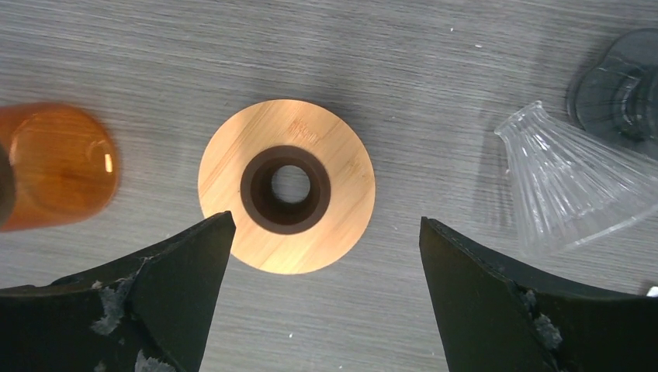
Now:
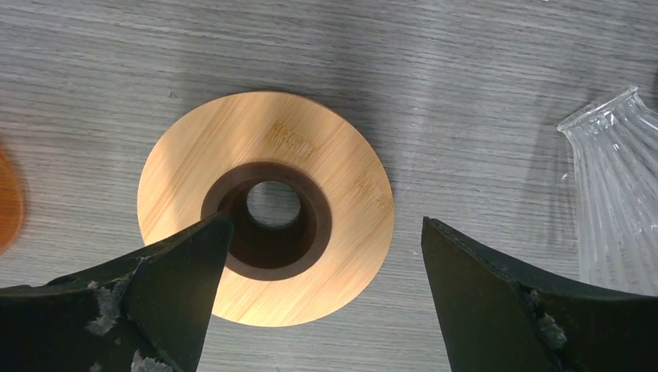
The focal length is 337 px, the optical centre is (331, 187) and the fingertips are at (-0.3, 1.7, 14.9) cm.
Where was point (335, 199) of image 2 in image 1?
[333, 174]
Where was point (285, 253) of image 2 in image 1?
[297, 216]
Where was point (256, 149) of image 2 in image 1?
[281, 137]
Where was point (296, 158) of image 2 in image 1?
[307, 144]
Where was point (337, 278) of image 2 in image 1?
[333, 236]
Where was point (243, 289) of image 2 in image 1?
[265, 240]
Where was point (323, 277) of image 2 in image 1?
[323, 234]
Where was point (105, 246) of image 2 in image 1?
[167, 212]
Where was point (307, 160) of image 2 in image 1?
[315, 145]
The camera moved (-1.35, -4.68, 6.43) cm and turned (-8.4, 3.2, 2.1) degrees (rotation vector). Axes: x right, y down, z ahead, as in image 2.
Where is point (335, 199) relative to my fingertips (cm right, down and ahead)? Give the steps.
Same point in image 1: (333, 174)
Lens distortion: small
Without the rotation = (333, 174) rotated by (8.4, -3.2, -2.1) degrees = (313, 124)
Disparity in y = 124 - 199 = -75 px
Pixels from centre = 124 - 187 = -63 px
Depth = (focal length * move down - pixels from centre * move ahead) / disparity = (337 * (-4.68) - (-63) * 6.43) / (-75) = (-1577.16 - (-405.09)) / (-75) = -1172.07 / (-75) = 15.6 cm
Right of the camera = (x - centre x) * depth / focal length = (335 - 331) * 15.6 / 337 = 0.2 cm
Down from the camera = (y - centre y) * depth / focal length = (199 - 187) * 15.6 / 337 = 0.6 cm
Offset = (right, down, depth) - fingertips = (0.2, 0.6, 15.6) - (-0.3, 1.7, 14.9) = (0.5, -1.1, 0.7) cm
Would closing now pinch that exact spot? maybe
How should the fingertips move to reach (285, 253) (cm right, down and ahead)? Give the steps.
Same point in image 1: (297, 216)
Lens distortion: small
Without the rotation = (297, 216) rotated by (8.4, -3.2, -2.1) degrees = (278, 168)
Disparity in y = 168 - 253 = -85 px
Pixels from centre = 168 - 187 = -19 px
Depth = (focal length * move down - pixels from centre * move ahead) / disparity = (337 * (-4.68) - (-19) * 6.43) / (-85) = (-1577.16 - (-122.17)) / (-85) = -1454.99 / (-85) = 17.1 cm
Right of the camera = (x - centre x) * depth / focal length = (285 - 331) * 17.1 / 337 = -2.3 cm
Down from the camera = (y - centre y) * depth / focal length = (253 - 187) * 17.1 / 337 = 3.3 cm
Offset = (right, down, depth) - fingertips = (-2.3, 3.3, 17.1) - (-0.3, 1.7, 14.9) = (-2.0, 1.6, 2.2) cm
Would closing now pinch that exact spot? no
